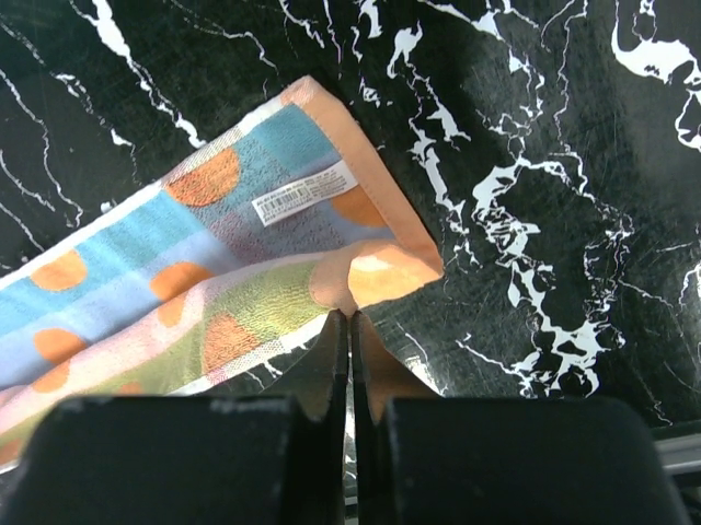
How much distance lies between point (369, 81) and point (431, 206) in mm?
68

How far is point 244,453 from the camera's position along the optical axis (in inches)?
1.23

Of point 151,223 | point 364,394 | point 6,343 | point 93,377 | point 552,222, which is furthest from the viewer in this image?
point 6,343

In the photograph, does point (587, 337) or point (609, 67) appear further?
point (587, 337)

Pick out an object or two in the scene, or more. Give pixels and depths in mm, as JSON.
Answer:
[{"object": "white label", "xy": [303, 194], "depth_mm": 226}]

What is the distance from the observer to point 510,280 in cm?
23.9

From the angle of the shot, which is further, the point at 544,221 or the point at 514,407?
the point at 544,221

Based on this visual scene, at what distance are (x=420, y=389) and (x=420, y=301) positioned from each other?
6.89 inches

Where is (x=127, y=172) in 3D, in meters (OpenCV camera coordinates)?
(-0.125, -0.052, 0.235)

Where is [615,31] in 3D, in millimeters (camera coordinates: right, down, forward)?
(105, -96, 172)

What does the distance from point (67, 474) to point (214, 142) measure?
20.9cm

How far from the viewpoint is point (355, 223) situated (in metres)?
0.232

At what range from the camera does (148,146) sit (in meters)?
0.225

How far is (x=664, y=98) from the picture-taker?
18.2 centimetres

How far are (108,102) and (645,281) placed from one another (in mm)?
296

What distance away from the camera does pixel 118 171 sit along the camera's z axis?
235 millimetres

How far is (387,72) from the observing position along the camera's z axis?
0.191 metres

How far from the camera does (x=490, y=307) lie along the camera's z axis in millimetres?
250
